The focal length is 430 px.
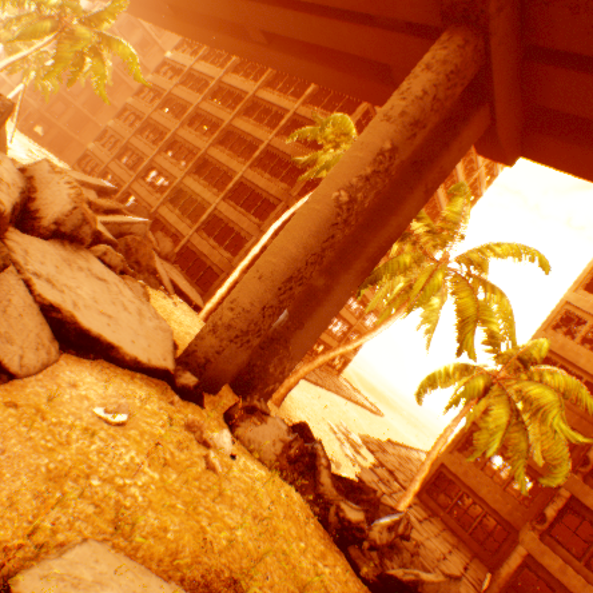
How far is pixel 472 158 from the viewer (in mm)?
42268

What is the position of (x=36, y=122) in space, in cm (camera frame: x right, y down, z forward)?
(-2969, -2001, 4696)

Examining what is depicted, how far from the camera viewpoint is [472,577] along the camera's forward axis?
19.5 meters

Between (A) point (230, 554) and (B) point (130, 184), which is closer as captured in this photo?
(A) point (230, 554)

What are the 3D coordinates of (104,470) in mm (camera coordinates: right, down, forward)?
(-2807, 2515, 6423)

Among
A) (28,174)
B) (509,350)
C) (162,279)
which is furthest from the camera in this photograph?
(162,279)

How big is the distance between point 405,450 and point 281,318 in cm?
2931

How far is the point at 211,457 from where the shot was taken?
8239 millimetres

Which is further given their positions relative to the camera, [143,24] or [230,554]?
[143,24]

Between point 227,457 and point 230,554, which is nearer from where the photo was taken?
point 230,554

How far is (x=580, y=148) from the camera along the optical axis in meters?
15.8

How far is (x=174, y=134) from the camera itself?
35676mm

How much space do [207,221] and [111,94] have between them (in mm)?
32381

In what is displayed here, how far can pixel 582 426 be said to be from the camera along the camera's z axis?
76.9 feet

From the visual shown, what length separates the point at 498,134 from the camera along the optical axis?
1601 centimetres

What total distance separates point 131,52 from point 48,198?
17702 mm

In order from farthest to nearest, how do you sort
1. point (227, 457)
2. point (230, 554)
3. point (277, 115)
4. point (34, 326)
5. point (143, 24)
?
point (143, 24), point (277, 115), point (227, 457), point (34, 326), point (230, 554)

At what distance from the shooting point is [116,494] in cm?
617

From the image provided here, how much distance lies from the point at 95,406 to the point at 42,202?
587 cm

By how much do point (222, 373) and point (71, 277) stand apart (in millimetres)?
5030

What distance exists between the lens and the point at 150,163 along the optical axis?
35.7 metres

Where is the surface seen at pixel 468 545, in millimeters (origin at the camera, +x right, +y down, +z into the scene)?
(9129, 13160, 24048)

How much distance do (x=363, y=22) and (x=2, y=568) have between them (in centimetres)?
2096
